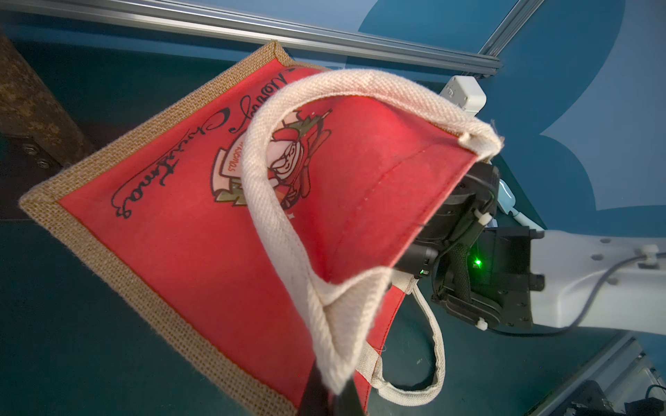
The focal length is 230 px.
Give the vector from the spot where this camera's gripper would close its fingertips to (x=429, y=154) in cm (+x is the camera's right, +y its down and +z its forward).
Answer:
(4.6, -7.8, 1.3)

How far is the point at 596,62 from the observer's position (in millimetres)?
467

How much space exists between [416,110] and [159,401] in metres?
0.334

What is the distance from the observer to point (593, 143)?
486 mm

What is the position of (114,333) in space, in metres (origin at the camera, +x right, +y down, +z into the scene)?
(-0.226, 0.114, 0.244)

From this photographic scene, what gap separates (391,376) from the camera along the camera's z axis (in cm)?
31.4

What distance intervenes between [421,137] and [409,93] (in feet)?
0.075

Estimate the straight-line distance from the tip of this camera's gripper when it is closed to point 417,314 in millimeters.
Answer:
311

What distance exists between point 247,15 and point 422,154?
1.478 ft

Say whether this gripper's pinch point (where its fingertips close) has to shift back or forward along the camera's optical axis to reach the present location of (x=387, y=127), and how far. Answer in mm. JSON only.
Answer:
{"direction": "forward", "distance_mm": 23}

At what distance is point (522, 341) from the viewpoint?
16.10 inches

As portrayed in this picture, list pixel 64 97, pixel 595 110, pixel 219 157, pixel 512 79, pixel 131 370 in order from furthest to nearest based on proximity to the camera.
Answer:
pixel 512 79 → pixel 595 110 → pixel 64 97 → pixel 131 370 → pixel 219 157

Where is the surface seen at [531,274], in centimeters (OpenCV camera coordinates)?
(17.0, 4.5, 19.5)

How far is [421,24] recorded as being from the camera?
1.652 ft

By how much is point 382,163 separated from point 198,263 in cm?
11.4

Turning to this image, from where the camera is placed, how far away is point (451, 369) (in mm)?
347

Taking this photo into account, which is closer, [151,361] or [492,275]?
[492,275]

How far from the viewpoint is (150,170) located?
0.551 feet

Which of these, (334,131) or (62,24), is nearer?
(334,131)

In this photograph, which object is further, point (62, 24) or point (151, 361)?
point (62, 24)

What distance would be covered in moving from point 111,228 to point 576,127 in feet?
2.576

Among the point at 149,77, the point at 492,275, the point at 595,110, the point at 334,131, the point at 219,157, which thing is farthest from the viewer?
the point at 595,110

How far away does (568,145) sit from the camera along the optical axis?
52.1cm

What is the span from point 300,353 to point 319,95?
0.425ft

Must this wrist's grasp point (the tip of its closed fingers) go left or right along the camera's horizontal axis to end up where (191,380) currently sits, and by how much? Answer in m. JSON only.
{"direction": "left", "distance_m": 0.148}

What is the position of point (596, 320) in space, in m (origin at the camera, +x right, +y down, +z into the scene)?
(0.197, 0.071, 0.171)

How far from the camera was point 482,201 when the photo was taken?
16.2 centimetres
